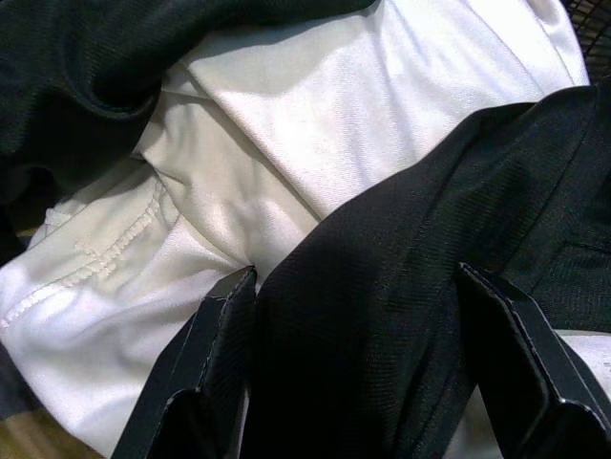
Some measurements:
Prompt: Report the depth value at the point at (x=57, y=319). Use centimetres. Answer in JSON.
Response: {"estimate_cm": 11.7}

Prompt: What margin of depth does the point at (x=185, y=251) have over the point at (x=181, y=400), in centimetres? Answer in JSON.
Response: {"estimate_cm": 5.4}

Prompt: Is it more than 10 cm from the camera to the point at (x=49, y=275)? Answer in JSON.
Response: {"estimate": true}

